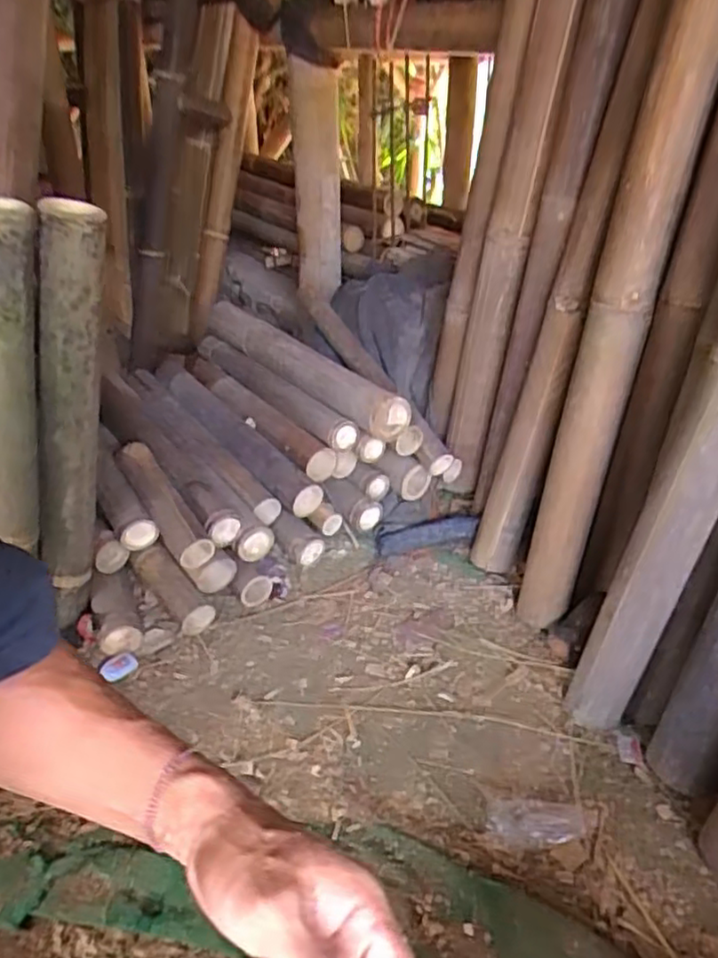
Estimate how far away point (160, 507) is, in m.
1.017
